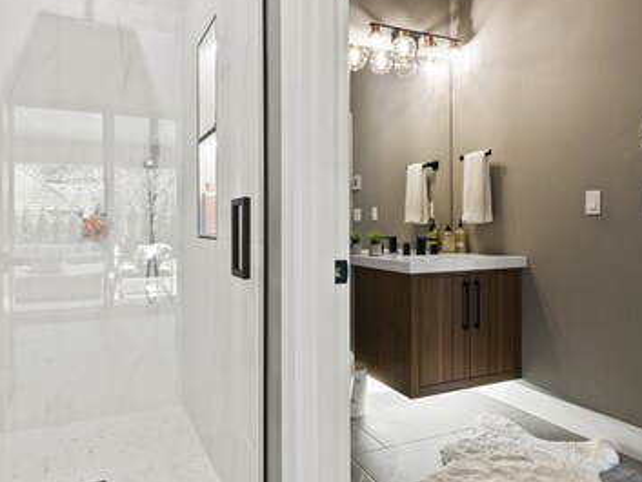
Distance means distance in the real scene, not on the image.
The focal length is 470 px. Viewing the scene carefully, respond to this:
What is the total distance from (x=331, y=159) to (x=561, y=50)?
2.06 metres

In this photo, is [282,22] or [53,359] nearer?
[282,22]

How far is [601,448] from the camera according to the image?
7.11 ft

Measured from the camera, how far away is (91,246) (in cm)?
220

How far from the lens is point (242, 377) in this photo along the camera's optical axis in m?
1.47

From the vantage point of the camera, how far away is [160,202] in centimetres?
227

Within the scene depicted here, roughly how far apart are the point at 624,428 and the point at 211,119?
233 centimetres

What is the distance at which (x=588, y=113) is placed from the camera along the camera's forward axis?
239 centimetres

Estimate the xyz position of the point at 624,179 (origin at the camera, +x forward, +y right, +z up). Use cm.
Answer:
(225, 142, 30)

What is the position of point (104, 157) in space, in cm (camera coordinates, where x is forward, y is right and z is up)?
(218, -103, 40)

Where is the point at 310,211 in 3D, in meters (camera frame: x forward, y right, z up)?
(1.07, -0.03, 0.07)

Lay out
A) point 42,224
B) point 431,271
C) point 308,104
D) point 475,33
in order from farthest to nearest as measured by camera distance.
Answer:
point 475,33 > point 431,271 > point 42,224 > point 308,104

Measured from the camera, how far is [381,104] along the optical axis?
3097mm

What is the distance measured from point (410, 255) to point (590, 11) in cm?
157

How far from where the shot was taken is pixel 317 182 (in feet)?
3.51

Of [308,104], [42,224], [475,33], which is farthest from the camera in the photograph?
[475,33]

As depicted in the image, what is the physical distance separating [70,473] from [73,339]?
0.61m

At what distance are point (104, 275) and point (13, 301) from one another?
39 cm

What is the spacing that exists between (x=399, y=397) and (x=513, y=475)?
952 mm

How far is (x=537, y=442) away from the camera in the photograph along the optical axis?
2.30 m

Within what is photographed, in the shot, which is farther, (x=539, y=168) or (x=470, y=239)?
(x=470, y=239)

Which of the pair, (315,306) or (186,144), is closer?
(315,306)

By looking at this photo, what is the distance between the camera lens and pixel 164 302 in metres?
2.32
